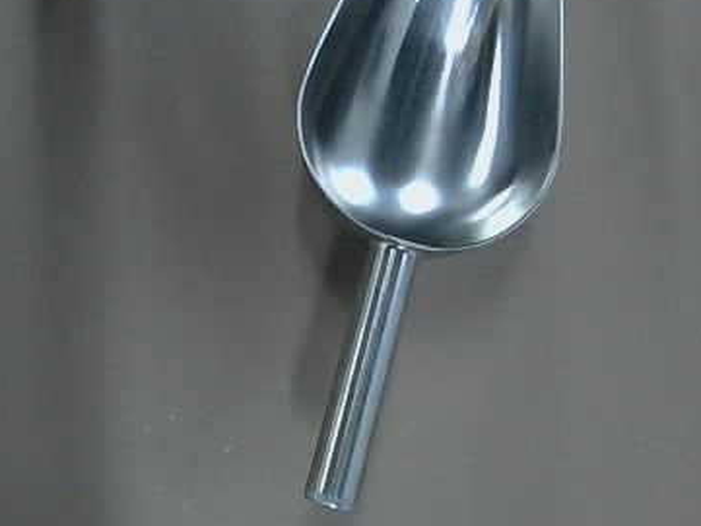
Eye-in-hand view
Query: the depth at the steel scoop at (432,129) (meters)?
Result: ~0.354 m.
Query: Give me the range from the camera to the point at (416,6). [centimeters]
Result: ~35.6 cm.
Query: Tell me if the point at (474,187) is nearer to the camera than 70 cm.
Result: Yep.
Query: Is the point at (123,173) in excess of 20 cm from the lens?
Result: Yep.
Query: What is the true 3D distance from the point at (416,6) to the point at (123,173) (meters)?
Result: ~0.133 m.
